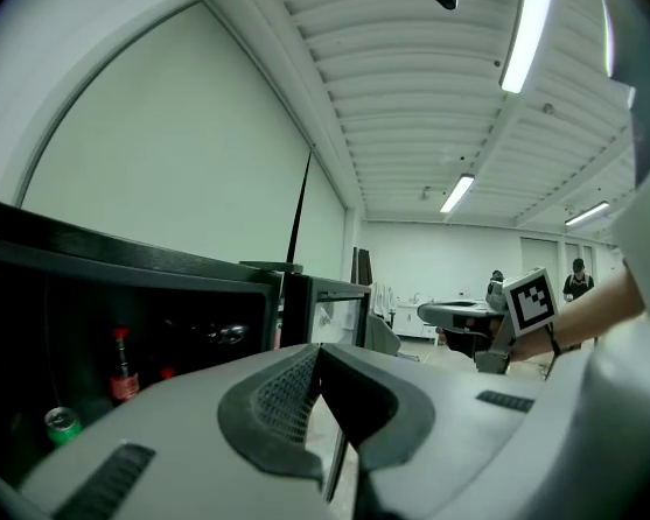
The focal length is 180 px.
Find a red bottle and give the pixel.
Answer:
(120,366)

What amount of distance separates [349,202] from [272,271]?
125.58 inches

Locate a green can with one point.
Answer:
[61, 423]

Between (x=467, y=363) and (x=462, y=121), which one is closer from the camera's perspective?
(x=462, y=121)

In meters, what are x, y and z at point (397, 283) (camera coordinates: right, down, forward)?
(1.585, 0.525, 3.714)

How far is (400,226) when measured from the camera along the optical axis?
3965mm

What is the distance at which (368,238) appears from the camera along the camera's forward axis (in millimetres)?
4119

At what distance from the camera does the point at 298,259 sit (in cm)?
176.8

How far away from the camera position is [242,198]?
1.052 m

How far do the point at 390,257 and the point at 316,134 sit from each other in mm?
2987

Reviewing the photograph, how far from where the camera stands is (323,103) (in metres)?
1.445

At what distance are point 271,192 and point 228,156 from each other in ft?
1.550

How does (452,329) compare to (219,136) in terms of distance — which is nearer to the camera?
(452,329)

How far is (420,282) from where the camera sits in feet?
11.745

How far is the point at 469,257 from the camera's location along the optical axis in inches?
132.00

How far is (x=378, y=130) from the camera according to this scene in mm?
1825

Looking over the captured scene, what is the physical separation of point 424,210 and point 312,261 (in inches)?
121.68

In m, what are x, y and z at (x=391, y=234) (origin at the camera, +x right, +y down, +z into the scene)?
(1.556, -0.586, 3.984)

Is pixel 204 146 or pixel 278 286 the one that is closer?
pixel 278 286
